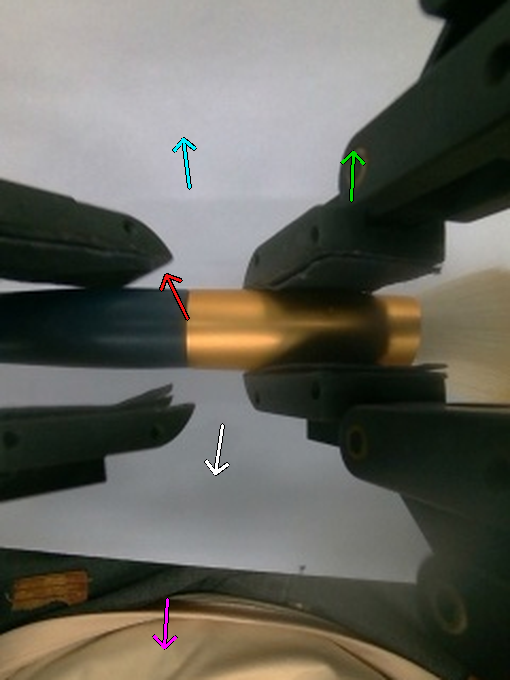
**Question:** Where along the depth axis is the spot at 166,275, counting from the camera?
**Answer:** Somewhere near 15.0cm.

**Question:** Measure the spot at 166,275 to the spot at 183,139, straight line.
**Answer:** The distance is about 4.3cm.

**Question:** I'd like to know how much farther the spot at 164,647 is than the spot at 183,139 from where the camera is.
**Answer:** 8.4cm farther.

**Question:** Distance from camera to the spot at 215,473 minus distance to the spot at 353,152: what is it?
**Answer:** 8.5cm farther.

